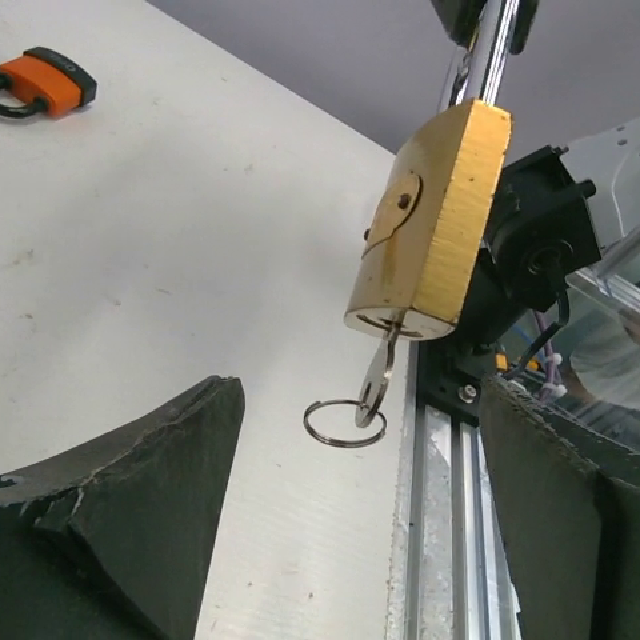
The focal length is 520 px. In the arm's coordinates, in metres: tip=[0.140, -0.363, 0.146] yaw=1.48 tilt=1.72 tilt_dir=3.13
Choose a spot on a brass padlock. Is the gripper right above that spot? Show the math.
Brass padlock: at (430, 220)
Going straight down, the gripper lands at: (214, 564)
Error right in the picture ≈ -0.021 m, ignoring height (the point only appears right of the landing spot because of the viewpoint)
Error up in the picture ≈ -0.023 m, ignoring height (the point only appears above the landing spot because of the viewpoint)
Picture right, in the arm's axes = (cos(yaw), sin(yaw)) = (cos(1.48), sin(1.48)) = (0.091, 0.996)
Picture up, in the arm's axes = (-sin(yaw), cos(yaw)) = (-0.996, 0.091)
Move = error right × picture right + error up × picture up = -0.021 × (0.091, 0.996) + (-0.023) × (-0.996, 0.091) = (0.021, -0.023) m
New position = tip + move = (0.140, -0.363) + (0.021, -0.023) = (0.161, -0.386) m
Length of the move = √(0.021² + (-0.023)²) = 0.031 m
Lined up (within 0.02 m)? 0.031 ≥ 0.02, so no
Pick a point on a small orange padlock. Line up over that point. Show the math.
Small orange padlock: at (38, 80)
Going straight down, the gripper lands at: (214, 564)
Error right in the picture ≈ -0.192 m
Error up in the picture ≈ 0.256 m
Picture right, in the arm's axes = (cos(yaw), sin(yaw)) = (cos(1.48), sin(1.48)) = (0.091, 0.996)
Picture up, in the arm's axes = (-sin(yaw), cos(yaw)) = (-0.996, 0.091)
Move = error right × picture right + error up × picture up = -0.192 × (0.091, 0.996) + 0.256 × (-0.996, 0.091) = (-0.272, -0.168) m
New position = tip + move = (0.140, -0.363) + (-0.272, -0.168) = (-0.132, -0.531) m
Length of the move = √((-0.272)² + (-0.168)²) = 0.320 m
Already lined up (within 0.02 m)? 0.320 ≥ 0.02, so no
